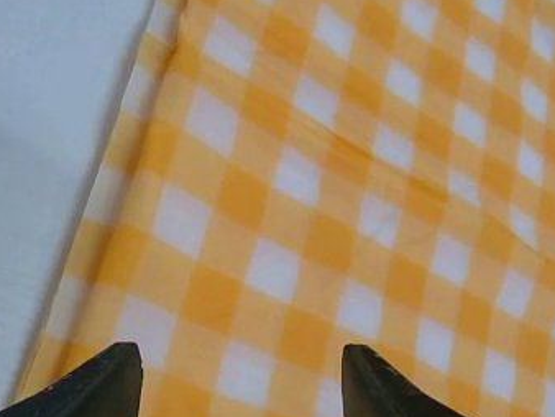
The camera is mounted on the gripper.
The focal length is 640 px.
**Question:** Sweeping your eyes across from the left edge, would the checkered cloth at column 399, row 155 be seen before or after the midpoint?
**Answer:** after

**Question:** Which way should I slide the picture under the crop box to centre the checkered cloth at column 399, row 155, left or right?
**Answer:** left

